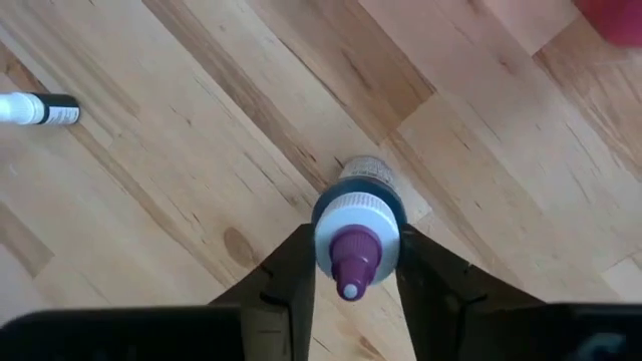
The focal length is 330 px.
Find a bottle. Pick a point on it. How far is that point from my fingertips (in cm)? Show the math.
Where the fingertips would meet: at (357, 237), depth ≈ 10.9 cm
Bottle: at (357, 241), depth ≈ 9.2 cm
Forward = object depth - fingertip depth = 9.2 - 10.9 = -1.7 cm
Right of the fingertips ≈ -0.2 cm
Down from the fingertips ≈ -0.2 cm
Total distance = √(forward² + right² + down²) = √((-1.7)² + (-0.2)² + (-0.2)²) = 1.7 cm
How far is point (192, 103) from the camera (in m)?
0.20
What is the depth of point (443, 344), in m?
0.07
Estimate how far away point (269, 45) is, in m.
0.18
